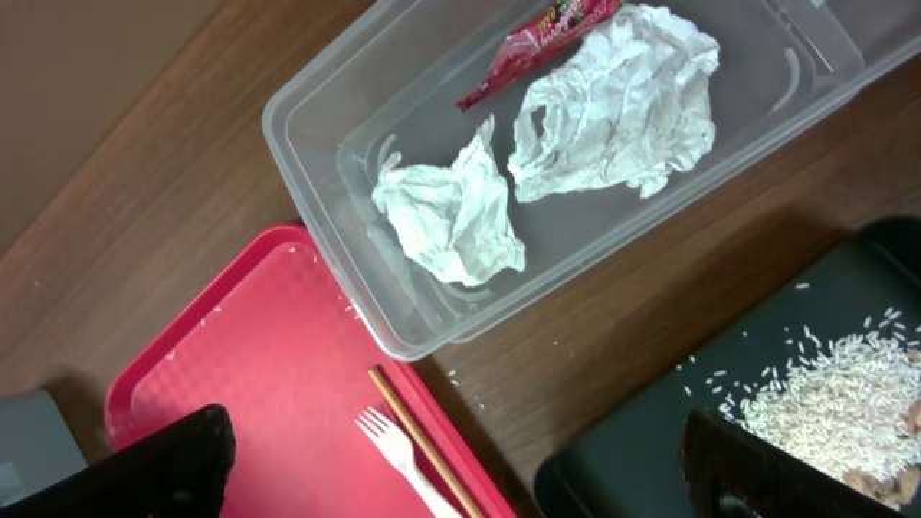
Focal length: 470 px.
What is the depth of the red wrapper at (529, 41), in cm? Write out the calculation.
Physical span ≈ 3.0 cm
Edges: (520, 26), (543, 61)
Span in pixels = √((543 − 520)² + (61 − 26)²) = 42 px
Depth = focal length × physical span ÷ span in pixels = 470 × 3.0 ÷ 42 = 33.6 cm
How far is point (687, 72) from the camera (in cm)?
28.7
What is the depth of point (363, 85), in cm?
31.3
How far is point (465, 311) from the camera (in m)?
0.349
